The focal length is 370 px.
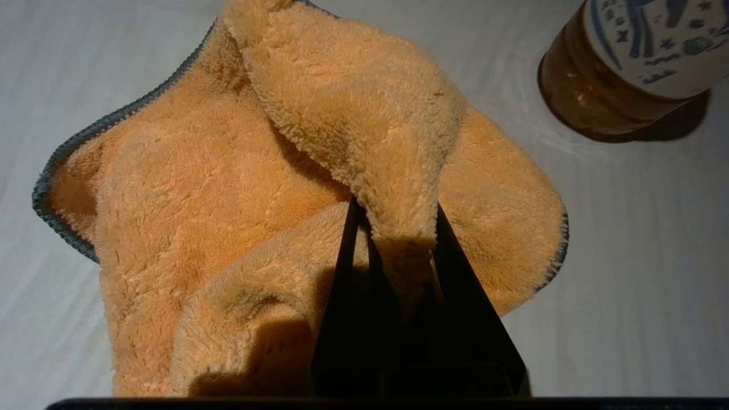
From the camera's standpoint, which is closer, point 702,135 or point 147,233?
point 147,233

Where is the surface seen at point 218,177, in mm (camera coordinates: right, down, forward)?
(-53, -11, 133)

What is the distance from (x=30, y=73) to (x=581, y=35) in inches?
9.48

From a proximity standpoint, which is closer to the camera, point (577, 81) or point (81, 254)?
point (81, 254)

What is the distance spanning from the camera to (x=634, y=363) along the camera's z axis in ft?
0.492

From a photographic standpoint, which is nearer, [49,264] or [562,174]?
[49,264]

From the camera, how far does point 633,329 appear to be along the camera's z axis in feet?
0.507

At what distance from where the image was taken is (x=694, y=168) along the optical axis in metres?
0.184

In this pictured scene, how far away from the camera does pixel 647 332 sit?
155 mm

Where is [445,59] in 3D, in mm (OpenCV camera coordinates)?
(41, -76, 188)

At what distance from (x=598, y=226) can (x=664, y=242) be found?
1.28 inches

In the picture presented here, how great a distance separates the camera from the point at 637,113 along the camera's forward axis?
161mm

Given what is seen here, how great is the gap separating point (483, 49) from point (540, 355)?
0.494 ft

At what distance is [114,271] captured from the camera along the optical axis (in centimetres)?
11.6

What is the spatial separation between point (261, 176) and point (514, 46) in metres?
0.153

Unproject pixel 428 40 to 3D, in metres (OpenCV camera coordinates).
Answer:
(0.033, -0.086, 0.190)

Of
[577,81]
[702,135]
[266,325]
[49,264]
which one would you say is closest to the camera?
[266,325]

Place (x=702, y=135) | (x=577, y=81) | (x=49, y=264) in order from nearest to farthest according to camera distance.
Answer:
(x=49, y=264), (x=577, y=81), (x=702, y=135)

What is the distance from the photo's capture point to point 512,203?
0.125m

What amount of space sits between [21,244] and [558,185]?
0.225 m

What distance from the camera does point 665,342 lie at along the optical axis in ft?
0.506

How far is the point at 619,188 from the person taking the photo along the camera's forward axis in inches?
6.89

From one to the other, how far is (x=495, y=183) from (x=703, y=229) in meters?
0.126
